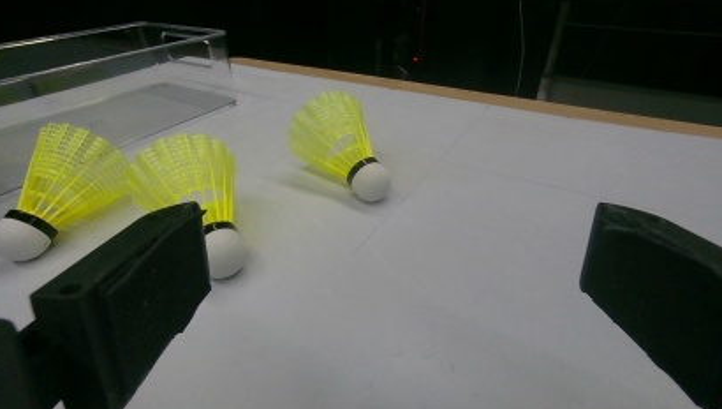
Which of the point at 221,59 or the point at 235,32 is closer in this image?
the point at 221,59

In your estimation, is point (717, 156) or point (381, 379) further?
point (717, 156)

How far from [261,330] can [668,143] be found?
374 millimetres

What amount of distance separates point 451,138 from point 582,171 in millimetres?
109

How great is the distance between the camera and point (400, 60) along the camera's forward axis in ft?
5.727

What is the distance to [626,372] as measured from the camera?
6.22 inches

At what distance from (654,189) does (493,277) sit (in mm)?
165

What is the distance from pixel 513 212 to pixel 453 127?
5.51 inches

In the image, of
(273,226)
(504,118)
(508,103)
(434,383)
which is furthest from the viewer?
(508,103)

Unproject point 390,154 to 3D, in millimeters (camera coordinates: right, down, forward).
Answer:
(25, -43, 325)

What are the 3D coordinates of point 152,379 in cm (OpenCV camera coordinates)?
(-8.6, 7.2, 15.7)

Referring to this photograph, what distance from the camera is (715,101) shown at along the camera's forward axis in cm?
123.5

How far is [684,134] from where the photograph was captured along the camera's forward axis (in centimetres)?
35.2

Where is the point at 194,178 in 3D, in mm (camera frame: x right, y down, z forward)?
(-93, -14, 215)

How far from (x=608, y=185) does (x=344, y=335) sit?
228 millimetres

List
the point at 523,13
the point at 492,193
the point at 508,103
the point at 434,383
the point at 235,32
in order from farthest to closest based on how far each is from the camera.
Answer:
the point at 523,13 > the point at 235,32 > the point at 508,103 > the point at 492,193 > the point at 434,383

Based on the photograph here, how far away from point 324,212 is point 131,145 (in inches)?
8.56

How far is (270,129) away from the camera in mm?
372

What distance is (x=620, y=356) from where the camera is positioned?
6.44 inches

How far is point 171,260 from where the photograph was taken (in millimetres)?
71

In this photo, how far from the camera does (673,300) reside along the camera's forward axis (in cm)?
7.1

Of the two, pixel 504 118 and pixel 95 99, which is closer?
pixel 95 99

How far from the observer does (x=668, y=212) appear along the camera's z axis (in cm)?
25.2
